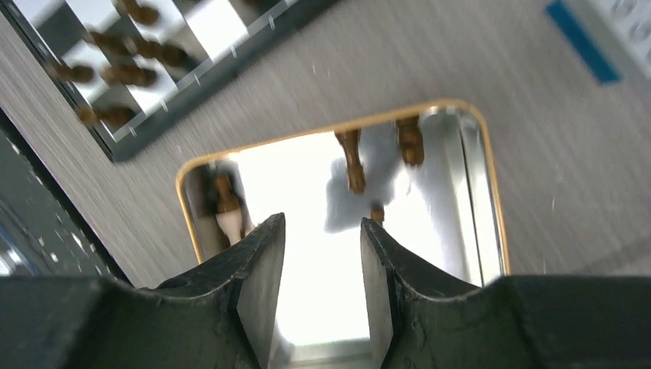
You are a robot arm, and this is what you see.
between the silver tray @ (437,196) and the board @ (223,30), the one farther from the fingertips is the board.
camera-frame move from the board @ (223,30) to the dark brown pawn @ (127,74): 5.5 cm to the left, 3.5 cm down and 1.5 cm back
